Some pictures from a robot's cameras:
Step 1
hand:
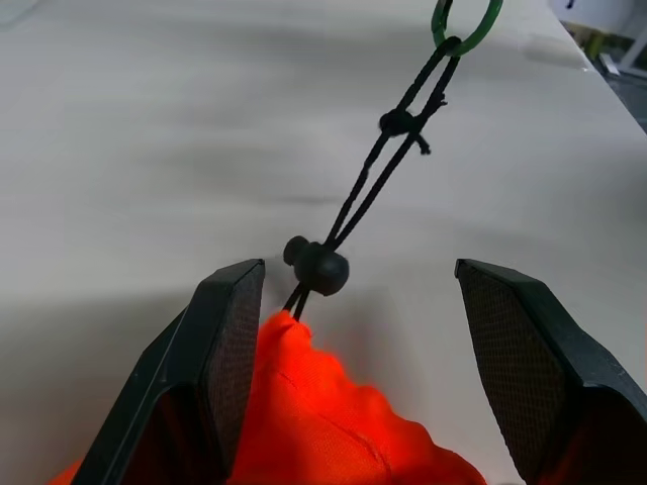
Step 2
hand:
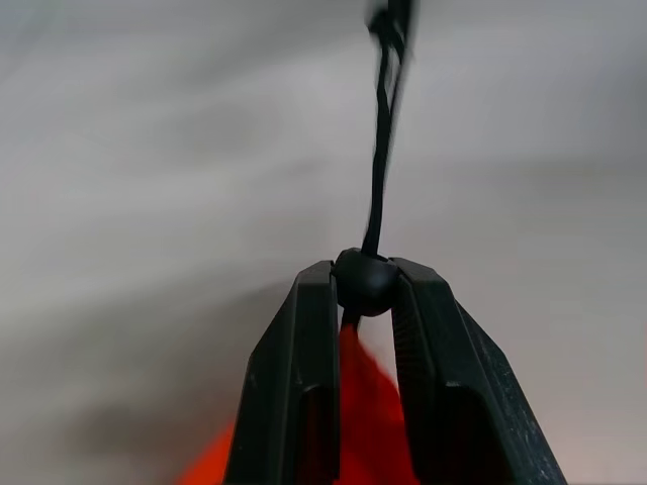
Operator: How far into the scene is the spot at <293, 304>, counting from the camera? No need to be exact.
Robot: 3 inches.
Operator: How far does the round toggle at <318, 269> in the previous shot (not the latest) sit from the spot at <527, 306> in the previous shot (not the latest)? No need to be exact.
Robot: 2 inches.
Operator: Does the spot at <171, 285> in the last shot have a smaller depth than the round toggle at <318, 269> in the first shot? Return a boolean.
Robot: False
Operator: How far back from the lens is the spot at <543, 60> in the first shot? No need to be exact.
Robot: 12 inches.
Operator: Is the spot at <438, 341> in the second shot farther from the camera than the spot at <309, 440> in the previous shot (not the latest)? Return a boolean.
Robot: False
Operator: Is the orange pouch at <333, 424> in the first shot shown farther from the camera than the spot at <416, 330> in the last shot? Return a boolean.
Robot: True
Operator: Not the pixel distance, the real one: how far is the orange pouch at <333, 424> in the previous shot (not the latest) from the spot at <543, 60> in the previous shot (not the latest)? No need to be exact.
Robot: 12 inches.
